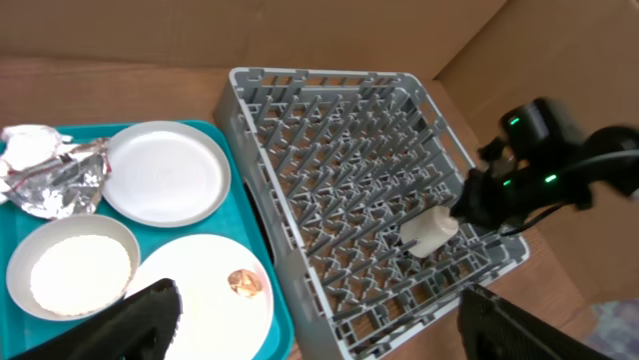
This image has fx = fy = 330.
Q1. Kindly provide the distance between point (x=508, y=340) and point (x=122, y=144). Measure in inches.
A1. 21.5 inches

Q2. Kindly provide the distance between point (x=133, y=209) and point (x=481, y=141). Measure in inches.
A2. 37.4 inches

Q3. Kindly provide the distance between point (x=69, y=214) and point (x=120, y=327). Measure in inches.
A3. 17.0 inches

